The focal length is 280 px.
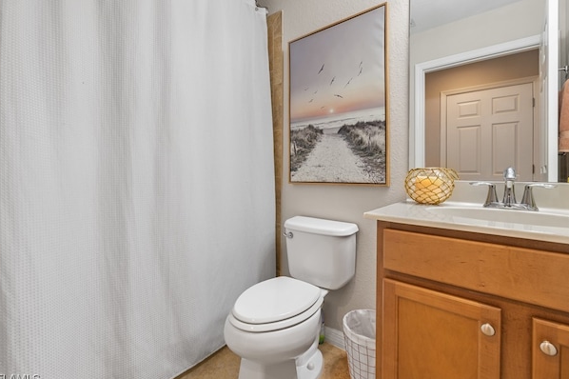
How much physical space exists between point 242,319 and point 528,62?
1.53 metres

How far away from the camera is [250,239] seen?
1716 mm

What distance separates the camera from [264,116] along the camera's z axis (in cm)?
178

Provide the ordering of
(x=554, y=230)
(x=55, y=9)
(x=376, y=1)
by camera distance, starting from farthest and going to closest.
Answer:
(x=376, y=1) > (x=55, y=9) > (x=554, y=230)

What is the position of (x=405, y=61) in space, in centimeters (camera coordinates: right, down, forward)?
(58, -62, 136)

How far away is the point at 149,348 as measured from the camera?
1236 mm

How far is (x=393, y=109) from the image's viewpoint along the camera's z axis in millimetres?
1403

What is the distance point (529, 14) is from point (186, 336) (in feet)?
6.74

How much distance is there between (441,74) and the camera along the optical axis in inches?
50.8

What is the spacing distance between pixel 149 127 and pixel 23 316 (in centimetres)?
80

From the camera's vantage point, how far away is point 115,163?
113cm

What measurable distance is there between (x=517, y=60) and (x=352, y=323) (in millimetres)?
1397

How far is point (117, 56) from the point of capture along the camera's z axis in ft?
3.67

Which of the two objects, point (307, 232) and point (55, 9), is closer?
point (55, 9)

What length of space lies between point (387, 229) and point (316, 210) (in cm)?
75

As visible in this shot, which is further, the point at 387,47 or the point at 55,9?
the point at 387,47

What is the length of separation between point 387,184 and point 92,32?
4.69 ft

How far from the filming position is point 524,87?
3.75 ft

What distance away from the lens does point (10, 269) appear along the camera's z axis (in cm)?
85

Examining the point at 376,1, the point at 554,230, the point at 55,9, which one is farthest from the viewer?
the point at 376,1

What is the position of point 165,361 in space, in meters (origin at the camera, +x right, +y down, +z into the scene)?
(-0.56, 0.80, 1.29)

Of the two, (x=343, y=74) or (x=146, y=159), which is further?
(x=343, y=74)

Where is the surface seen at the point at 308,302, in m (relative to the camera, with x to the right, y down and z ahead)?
(0.10, 0.49, 1.22)
